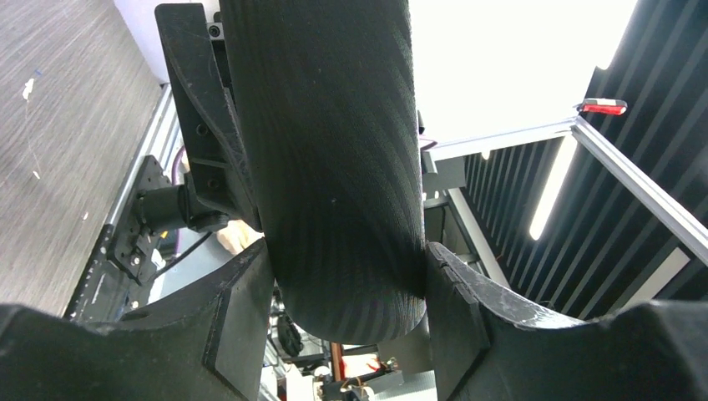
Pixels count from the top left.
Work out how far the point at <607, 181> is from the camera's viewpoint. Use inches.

Around 87.7 in

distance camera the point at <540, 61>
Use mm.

Around 782 mm

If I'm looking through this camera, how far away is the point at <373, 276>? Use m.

Around 0.124 m

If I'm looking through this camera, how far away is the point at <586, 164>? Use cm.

Around 239.0 cm

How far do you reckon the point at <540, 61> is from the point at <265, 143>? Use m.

Around 0.850 m

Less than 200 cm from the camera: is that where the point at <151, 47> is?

Yes

